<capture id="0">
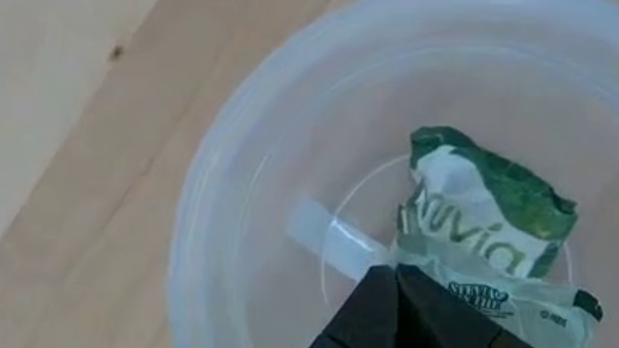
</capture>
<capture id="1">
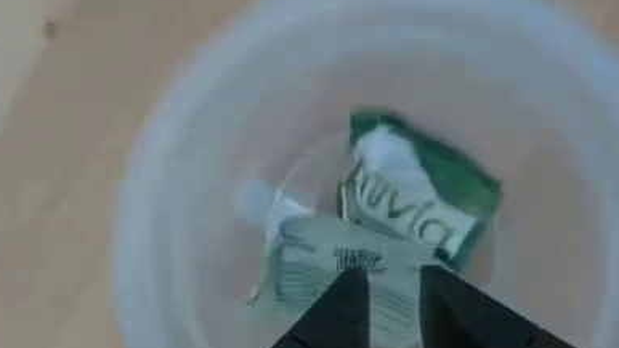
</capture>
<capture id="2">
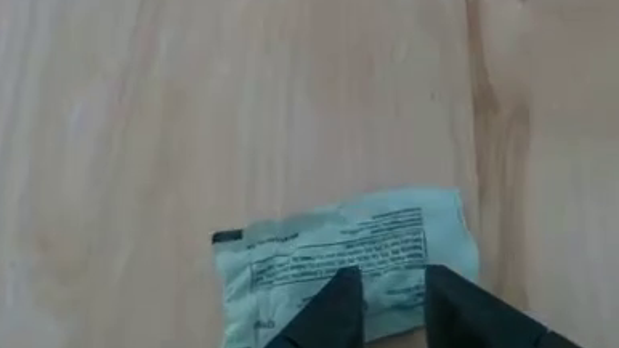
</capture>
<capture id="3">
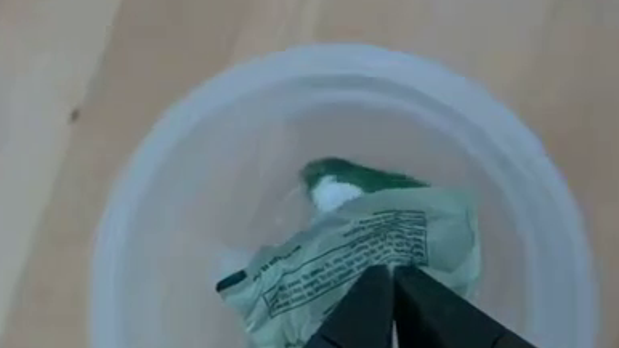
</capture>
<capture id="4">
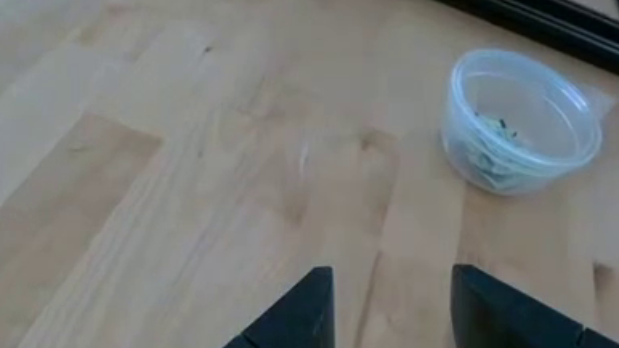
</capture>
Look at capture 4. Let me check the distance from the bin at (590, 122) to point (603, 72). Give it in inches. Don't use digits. eight inches
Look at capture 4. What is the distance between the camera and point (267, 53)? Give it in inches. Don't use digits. fifteen inches
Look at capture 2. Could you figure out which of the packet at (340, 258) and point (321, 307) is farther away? the packet at (340, 258)
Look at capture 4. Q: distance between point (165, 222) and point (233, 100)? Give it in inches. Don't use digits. four inches
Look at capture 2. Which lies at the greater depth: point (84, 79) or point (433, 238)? point (84, 79)
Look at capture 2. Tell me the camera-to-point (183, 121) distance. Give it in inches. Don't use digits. five inches
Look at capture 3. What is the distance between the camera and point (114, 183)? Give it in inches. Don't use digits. seven inches
